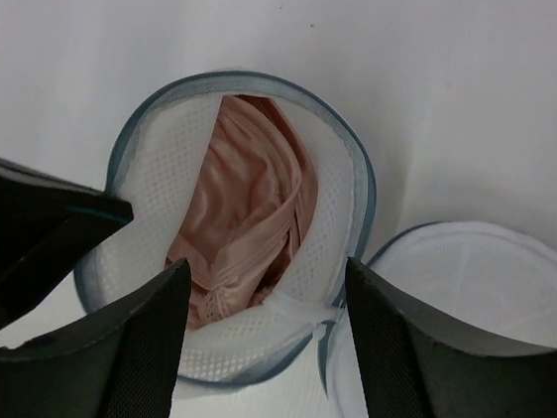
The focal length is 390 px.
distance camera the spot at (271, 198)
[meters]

~0.223 m

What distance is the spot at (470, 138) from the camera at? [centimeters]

~24.9 cm

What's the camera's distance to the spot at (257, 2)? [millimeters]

~293 mm

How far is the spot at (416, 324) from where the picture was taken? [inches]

~3.4 in

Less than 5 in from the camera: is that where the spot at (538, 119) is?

No

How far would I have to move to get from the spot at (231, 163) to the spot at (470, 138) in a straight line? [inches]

~6.0 in

